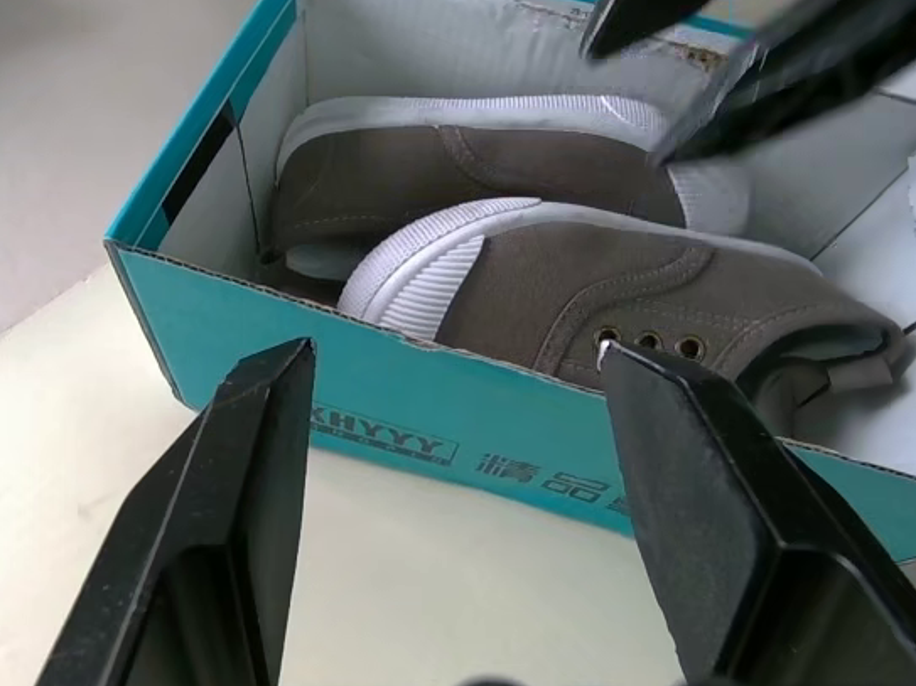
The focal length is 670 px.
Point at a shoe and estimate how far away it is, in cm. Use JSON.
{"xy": [365, 164], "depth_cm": 21.4}
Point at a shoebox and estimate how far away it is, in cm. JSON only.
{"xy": [361, 16], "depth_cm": 22.3}
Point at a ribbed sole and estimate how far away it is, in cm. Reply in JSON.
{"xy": [407, 282], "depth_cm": 17.9}
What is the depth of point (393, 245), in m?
0.187
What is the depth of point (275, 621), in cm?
7.4
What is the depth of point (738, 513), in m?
0.065
